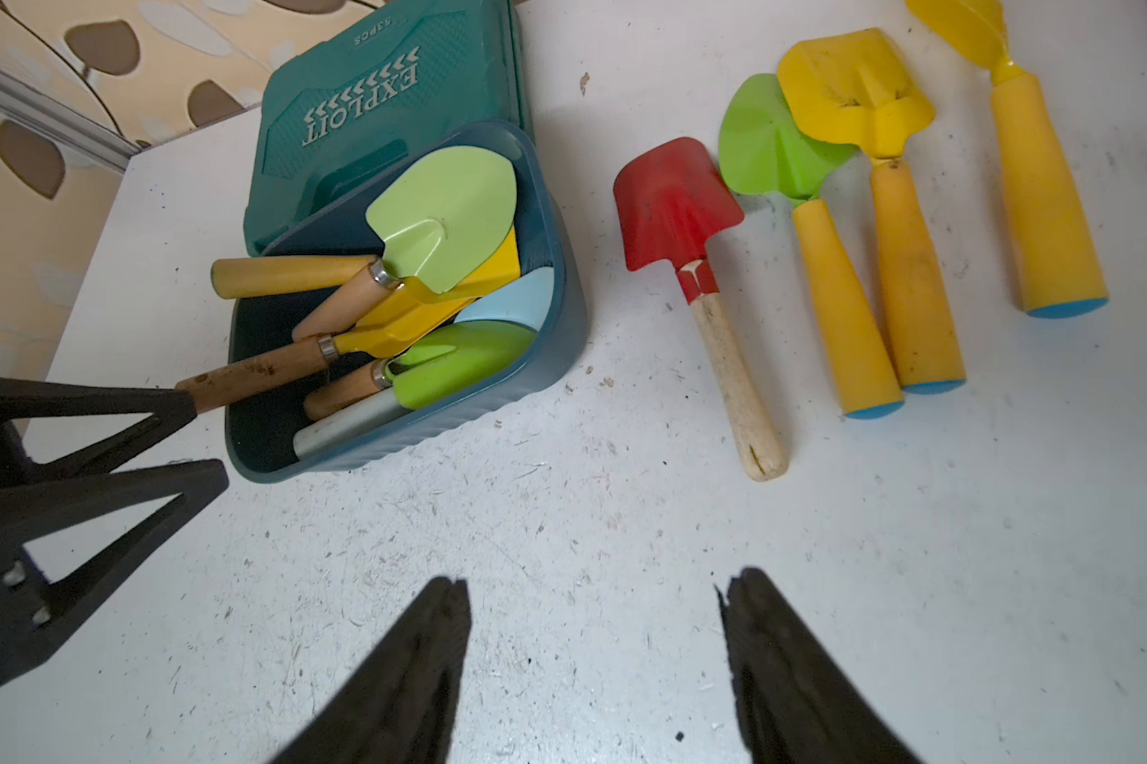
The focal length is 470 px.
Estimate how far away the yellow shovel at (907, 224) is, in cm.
24.9
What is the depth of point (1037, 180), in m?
0.206
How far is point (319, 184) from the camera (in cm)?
35.6
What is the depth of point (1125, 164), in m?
0.219
